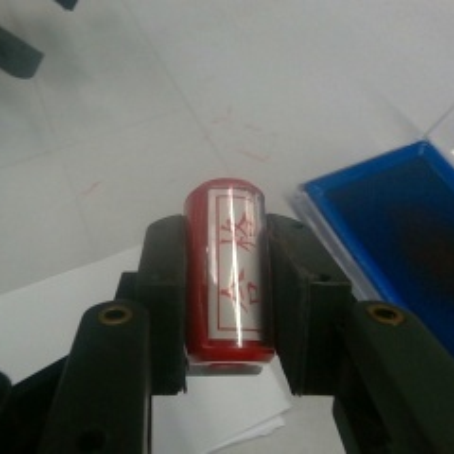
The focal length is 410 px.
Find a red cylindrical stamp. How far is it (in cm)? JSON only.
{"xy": [229, 335], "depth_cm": 8.5}
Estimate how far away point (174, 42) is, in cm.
32.1
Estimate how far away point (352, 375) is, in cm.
7.0
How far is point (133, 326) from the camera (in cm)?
6.7
